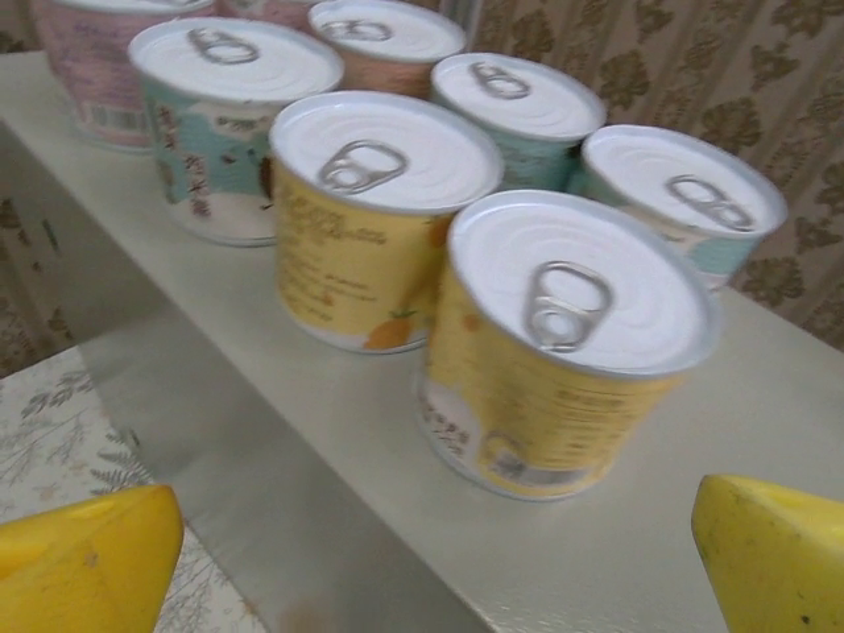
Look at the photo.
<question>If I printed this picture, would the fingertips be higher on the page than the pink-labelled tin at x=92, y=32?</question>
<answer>no</answer>
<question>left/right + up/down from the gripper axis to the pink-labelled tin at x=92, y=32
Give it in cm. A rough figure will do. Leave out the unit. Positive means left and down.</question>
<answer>[+14, -9]</answer>
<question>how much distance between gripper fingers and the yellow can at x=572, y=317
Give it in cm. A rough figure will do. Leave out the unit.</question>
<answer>6</answer>
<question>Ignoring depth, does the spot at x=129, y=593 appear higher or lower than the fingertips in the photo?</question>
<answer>lower</answer>
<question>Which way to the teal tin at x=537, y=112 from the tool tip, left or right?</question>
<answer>right</answer>
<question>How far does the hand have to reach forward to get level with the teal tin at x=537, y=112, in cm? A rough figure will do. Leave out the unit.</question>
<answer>16</answer>
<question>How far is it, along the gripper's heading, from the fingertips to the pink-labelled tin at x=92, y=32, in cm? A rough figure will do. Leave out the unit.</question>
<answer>17</answer>
